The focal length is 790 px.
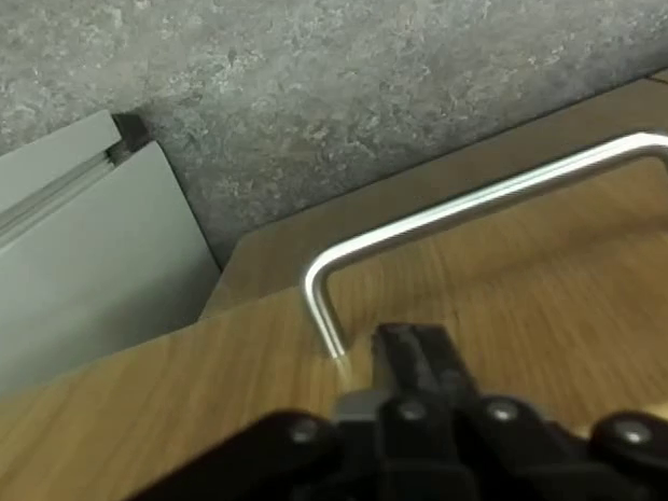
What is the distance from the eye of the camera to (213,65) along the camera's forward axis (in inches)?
37.58

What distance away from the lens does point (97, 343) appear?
61.2 cm

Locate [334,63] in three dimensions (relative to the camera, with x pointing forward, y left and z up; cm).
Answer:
(94.6, 0.1, 22.1)

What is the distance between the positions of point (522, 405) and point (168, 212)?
0.81 metres

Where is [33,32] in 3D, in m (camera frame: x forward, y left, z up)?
(0.955, 0.371, 0.269)

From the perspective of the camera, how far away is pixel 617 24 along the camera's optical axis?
91.9cm

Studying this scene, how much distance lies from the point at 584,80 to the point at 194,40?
45.5cm

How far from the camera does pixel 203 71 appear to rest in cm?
95.7

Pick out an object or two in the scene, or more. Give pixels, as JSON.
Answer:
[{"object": "handle", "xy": [501, 197]}]

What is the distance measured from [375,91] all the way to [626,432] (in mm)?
857

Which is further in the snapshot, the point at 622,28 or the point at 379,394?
the point at 622,28

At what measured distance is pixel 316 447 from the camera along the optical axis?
11.6 centimetres

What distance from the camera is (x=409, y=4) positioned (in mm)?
923

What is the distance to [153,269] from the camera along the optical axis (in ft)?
2.59

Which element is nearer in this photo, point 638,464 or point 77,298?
point 638,464

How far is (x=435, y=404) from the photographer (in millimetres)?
131

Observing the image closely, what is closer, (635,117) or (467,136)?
(635,117)

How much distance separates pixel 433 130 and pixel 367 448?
0.86 m
